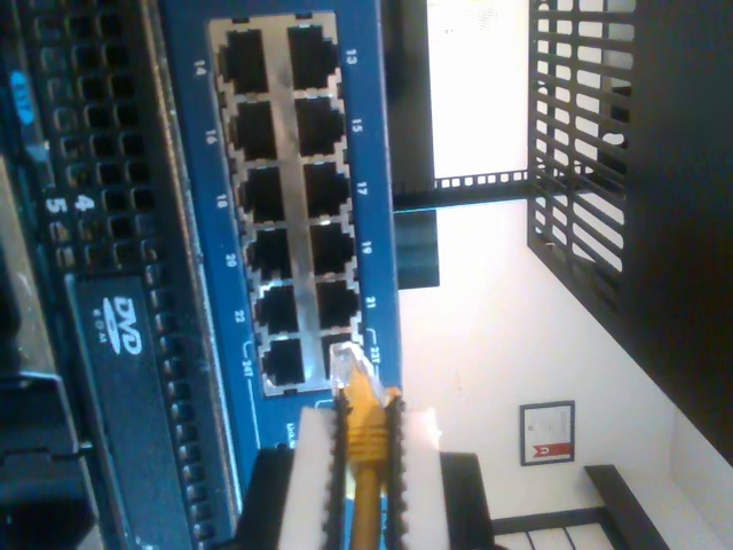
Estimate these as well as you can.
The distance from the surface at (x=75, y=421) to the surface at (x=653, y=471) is 14 feet.
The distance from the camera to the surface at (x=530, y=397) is 12 feet.
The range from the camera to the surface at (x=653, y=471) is 13 feet.
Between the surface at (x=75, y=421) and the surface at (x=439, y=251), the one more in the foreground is the surface at (x=75, y=421).
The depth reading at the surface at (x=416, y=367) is 11 feet.
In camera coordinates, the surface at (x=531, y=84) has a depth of 2 feet.
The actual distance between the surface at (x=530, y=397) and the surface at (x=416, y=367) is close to 2 feet.
